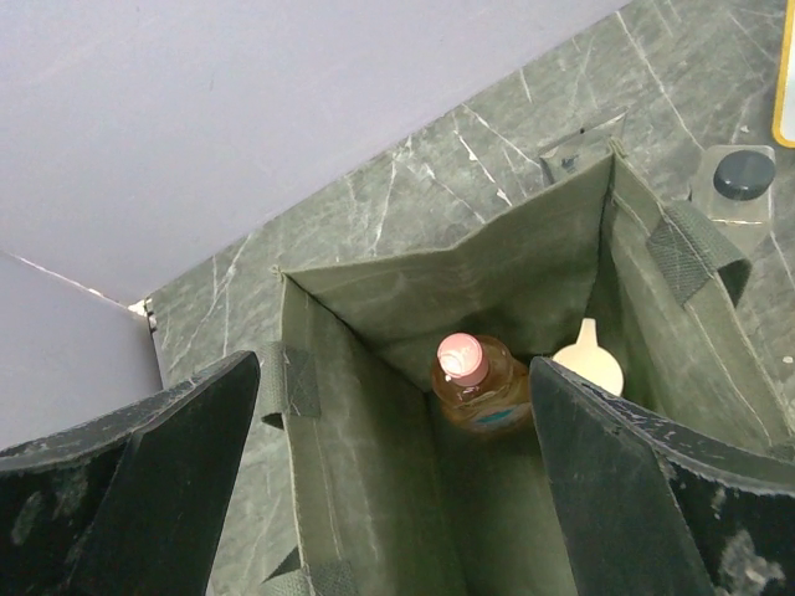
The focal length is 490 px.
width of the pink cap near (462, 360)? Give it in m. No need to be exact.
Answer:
0.03 m
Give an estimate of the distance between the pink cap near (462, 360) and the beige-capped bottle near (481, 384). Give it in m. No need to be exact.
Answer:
It comes to 0.03 m.
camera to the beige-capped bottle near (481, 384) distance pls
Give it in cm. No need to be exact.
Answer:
Its depth is about 35 cm.
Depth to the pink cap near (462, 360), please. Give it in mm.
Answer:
Around 328 mm.
